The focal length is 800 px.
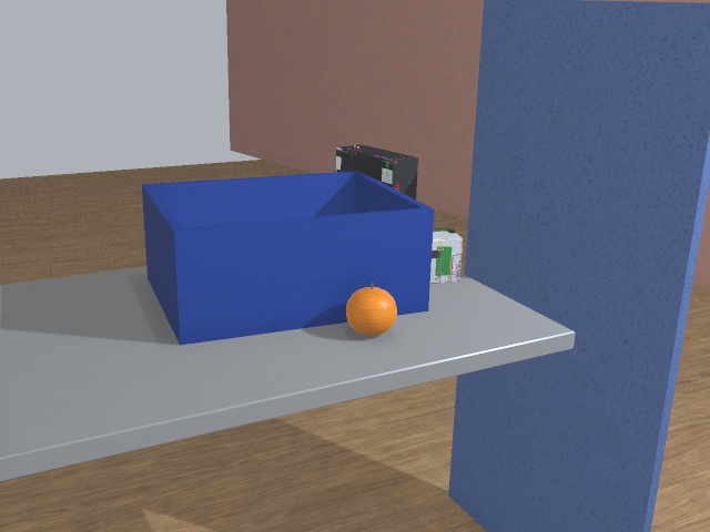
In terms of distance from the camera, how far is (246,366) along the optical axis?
1.083 meters

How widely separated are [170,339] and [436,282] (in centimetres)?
49.4

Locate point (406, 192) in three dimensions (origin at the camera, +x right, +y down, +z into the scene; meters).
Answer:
(0.095, -0.136, 1.466)

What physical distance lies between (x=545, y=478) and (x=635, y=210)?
2.079 feet

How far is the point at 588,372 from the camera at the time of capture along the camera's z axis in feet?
5.010

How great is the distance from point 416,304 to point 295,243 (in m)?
0.237

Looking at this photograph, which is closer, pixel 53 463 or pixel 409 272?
pixel 53 463

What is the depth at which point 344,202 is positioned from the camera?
1.491m

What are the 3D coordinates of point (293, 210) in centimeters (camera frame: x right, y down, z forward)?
(-11.2, -10.2, 145.7)

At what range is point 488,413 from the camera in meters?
1.838

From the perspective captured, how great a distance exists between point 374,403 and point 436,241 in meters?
1.202

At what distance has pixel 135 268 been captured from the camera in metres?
1.454

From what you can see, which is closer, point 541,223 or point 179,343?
point 179,343

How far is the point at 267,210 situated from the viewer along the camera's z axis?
143.7 centimetres

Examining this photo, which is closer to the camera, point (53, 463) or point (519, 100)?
point (53, 463)

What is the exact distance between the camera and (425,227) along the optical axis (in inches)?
48.84

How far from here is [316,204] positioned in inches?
57.91

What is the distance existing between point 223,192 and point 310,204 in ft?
0.538

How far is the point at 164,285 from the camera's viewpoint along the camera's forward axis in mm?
1222

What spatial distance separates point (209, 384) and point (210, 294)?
15.5 cm

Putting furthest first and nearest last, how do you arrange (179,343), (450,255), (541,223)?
(541,223)
(450,255)
(179,343)

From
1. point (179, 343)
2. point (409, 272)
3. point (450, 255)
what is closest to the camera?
point (179, 343)

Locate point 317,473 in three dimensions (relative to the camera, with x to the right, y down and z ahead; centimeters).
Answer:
(-9.9, 55.3, 212.3)
